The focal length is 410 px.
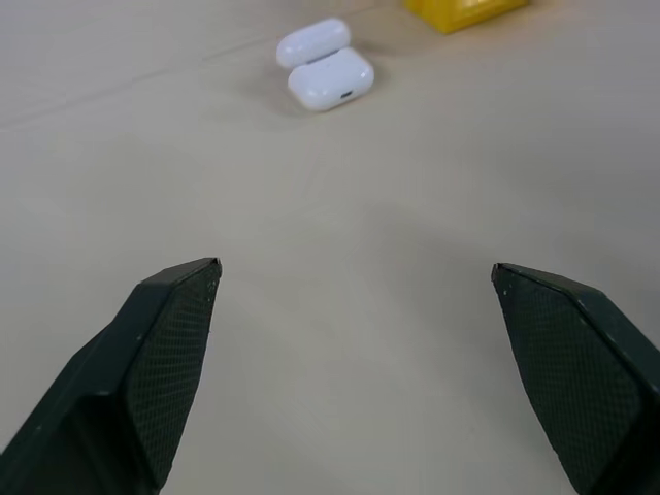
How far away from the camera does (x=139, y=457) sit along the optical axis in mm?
61

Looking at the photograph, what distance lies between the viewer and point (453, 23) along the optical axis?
257 mm

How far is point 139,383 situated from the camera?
0.199 feet

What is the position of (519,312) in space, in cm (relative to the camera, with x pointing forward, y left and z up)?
(8.9, -4.2, -1.4)

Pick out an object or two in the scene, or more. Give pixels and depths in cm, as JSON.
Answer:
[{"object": "case", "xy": [327, 76], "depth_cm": 23.6}]

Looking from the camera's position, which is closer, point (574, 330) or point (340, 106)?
point (574, 330)

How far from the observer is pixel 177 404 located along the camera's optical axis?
0.238 ft

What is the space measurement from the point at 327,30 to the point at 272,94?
0.052m

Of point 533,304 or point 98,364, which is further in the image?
point 533,304

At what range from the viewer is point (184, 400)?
0.246 feet

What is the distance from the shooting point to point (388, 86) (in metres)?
0.258

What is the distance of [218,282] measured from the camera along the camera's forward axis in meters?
0.100

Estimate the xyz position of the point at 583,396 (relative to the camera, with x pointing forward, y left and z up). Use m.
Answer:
(0.067, -0.042, -0.025)

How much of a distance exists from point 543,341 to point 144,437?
0.073 metres

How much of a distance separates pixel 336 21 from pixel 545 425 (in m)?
0.239

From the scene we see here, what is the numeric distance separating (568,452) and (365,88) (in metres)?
0.218

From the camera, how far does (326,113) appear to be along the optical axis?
9.79 inches

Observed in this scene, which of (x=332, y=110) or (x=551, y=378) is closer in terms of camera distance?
(x=551, y=378)
